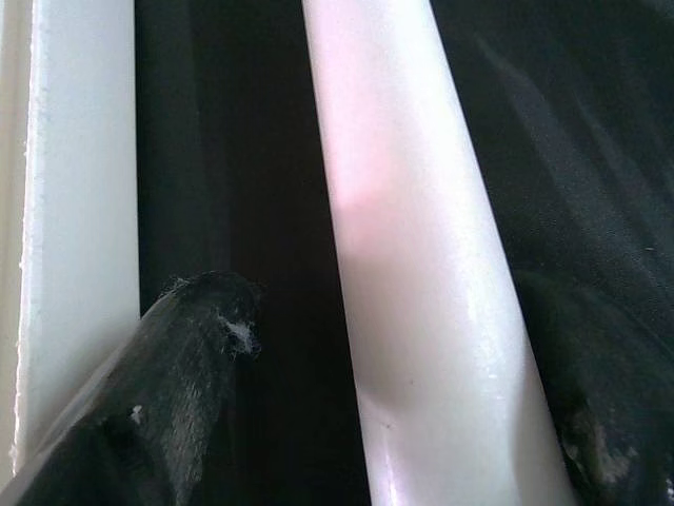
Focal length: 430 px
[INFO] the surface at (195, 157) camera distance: 12.9 cm.
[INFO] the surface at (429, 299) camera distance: 7.6 cm.
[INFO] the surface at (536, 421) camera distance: 7.0 cm.
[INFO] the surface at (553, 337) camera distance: 7.2 cm.
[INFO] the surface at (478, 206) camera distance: 8.6 cm.
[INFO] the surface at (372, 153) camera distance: 8.9 cm.
